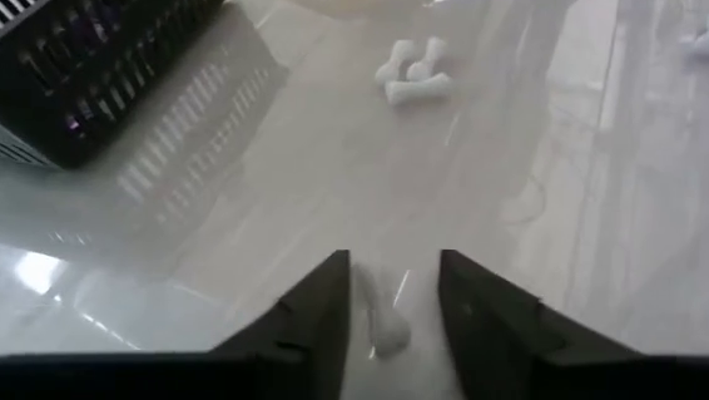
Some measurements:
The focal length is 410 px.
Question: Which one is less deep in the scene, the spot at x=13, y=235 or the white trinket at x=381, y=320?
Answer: The white trinket at x=381, y=320

